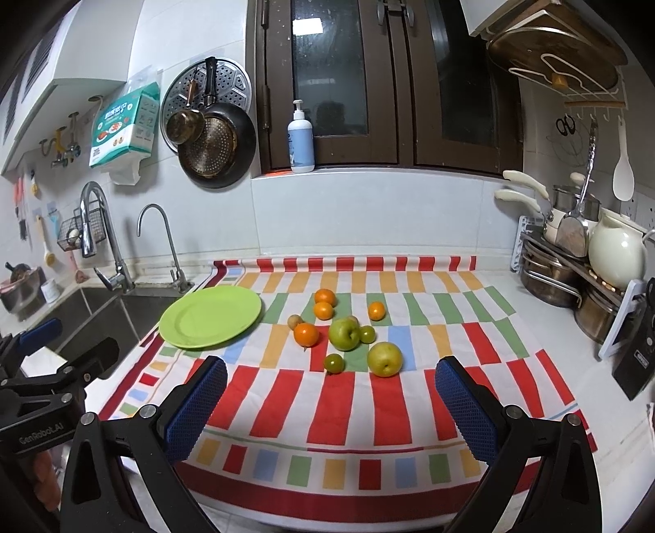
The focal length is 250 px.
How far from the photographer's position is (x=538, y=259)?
442 mm

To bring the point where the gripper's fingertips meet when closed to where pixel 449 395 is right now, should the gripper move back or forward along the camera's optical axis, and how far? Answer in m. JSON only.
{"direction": "back", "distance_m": 0.038}

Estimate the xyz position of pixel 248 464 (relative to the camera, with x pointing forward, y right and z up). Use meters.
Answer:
(0.214, -0.091, -0.200)

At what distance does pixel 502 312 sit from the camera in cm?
42.1

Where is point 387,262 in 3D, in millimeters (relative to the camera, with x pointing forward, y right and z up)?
(620, 140, 49)

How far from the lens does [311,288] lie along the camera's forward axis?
57.0cm

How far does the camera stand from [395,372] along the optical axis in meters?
0.315

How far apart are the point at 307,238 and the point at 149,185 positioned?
1.738ft

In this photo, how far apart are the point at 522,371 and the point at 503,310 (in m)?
0.165

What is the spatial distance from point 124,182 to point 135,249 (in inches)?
9.75

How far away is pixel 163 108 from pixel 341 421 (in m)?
0.838

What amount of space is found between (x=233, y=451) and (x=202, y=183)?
59.8 centimetres

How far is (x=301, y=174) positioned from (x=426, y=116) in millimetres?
363

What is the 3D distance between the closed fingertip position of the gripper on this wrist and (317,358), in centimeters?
25.4

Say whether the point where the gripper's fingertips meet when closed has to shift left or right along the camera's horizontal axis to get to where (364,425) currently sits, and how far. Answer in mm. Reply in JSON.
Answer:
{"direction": "right", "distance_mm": 39}

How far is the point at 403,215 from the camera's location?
0.586 metres

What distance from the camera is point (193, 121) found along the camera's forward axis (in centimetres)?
42.9

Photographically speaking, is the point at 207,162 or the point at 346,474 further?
the point at 207,162

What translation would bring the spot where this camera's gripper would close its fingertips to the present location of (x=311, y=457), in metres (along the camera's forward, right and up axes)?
(0.097, -0.022, -0.153)

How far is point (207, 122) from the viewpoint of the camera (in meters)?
0.457

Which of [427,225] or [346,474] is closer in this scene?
[346,474]

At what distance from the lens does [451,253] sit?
61.2 cm

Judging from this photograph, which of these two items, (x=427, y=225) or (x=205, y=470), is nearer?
(x=205, y=470)

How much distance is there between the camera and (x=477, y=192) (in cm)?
53.5

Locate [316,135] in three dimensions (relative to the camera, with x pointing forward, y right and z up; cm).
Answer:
(58.0, -3.9, 38.1)
